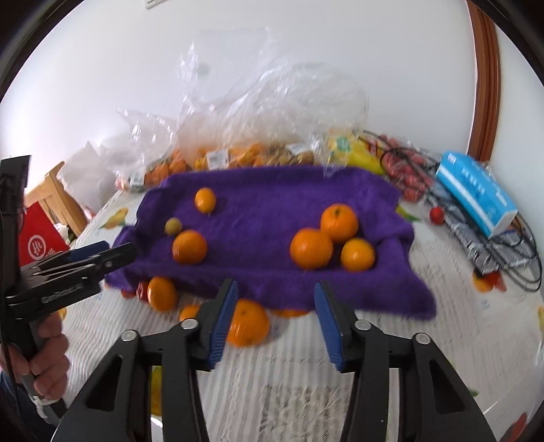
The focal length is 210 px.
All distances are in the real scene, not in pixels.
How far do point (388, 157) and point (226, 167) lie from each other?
30.6 centimetres

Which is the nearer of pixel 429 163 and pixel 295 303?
pixel 295 303

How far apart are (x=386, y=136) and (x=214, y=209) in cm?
40.3

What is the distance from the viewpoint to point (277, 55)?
27.7 centimetres

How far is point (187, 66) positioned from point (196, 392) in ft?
1.09

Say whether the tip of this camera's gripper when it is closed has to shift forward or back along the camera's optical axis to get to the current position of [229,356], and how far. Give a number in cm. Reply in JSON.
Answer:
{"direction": "forward", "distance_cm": 2.8}

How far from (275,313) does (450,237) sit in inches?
10.31

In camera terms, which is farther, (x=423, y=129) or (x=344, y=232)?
(x=423, y=129)

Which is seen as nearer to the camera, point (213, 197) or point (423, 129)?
point (213, 197)

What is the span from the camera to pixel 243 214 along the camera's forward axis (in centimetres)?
29.3

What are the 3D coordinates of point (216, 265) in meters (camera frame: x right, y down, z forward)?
(-0.067, 0.038, 0.230)

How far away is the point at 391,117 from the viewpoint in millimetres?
381

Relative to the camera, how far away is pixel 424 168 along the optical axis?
305 mm

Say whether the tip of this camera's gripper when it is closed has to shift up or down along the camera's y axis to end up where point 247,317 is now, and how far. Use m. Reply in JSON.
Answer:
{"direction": "down", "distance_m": 0.031}

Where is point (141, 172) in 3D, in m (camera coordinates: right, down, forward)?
(-0.283, -0.124, 0.365)

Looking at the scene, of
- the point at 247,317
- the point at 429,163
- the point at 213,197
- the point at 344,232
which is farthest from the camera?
the point at 429,163

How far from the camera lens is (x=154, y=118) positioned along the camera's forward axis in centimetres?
27.5

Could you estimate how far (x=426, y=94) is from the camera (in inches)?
12.48

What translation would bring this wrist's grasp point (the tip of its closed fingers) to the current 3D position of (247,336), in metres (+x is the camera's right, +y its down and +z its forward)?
(-0.023, 0.044, 0.019)

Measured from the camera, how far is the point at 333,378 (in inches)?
5.33

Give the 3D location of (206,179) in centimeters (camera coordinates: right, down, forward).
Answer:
(-11.9, -8.9, 33.9)

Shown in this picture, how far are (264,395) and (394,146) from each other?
45.5 centimetres

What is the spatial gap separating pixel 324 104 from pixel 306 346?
0.969 ft

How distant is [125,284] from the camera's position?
8.07 inches

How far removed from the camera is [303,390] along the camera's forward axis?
13.1 cm

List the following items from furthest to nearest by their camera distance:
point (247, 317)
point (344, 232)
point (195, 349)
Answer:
point (344, 232) → point (247, 317) → point (195, 349)

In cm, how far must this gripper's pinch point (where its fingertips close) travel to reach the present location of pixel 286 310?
7.1
